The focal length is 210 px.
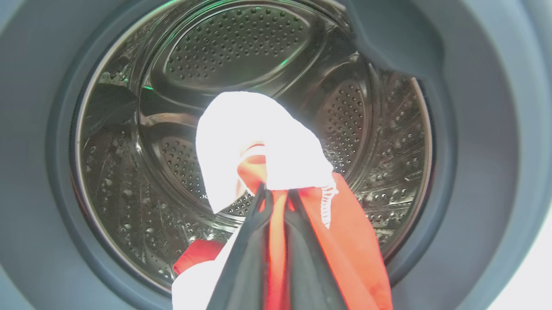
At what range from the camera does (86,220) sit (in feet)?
0.59

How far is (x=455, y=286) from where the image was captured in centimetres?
12.5

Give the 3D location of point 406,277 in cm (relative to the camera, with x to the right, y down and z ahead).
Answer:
(11.0, 10.9, 17.3)

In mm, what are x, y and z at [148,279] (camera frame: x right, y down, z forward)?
(-132, 137, 213)

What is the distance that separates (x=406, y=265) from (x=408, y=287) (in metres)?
0.02

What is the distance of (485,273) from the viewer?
0.11 m

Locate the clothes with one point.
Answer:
(263, 142)

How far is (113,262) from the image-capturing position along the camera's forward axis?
7.70 inches

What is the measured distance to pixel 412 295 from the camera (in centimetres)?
15.8

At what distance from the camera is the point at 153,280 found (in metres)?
0.21

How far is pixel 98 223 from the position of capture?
0.20m

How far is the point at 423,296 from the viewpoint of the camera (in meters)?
0.15

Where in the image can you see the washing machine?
[478,181]
